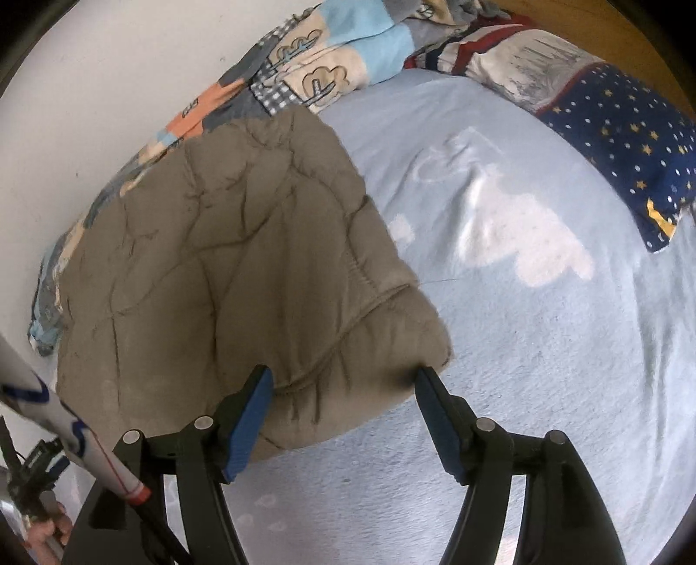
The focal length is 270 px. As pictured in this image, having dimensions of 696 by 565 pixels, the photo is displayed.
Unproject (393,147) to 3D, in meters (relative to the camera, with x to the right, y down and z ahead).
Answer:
(0.059, -0.182, 0.278)

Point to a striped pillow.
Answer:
[513, 57]

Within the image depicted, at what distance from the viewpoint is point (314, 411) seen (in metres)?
0.116

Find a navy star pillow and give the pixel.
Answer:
(622, 135)

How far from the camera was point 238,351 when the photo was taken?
12.9 centimetres

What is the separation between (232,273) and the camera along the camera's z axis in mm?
145

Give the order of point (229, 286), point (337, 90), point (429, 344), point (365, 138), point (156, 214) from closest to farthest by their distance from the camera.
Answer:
1. point (429, 344)
2. point (229, 286)
3. point (156, 214)
4. point (365, 138)
5. point (337, 90)

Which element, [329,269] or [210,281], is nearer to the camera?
[329,269]

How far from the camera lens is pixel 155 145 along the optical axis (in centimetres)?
39.4

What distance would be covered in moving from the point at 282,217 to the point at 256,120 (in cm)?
15.7

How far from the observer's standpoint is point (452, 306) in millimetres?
171

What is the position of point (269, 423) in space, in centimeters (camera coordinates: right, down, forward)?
(-3.6, 6.0, 11.7)

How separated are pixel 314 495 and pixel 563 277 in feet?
0.767

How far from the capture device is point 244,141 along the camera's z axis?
0.679ft

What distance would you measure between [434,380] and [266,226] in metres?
0.121

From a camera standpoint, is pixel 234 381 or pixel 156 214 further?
pixel 156 214

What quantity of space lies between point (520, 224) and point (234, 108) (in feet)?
1.560

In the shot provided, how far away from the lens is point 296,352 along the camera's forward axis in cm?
11.8

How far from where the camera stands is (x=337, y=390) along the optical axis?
4.49 inches
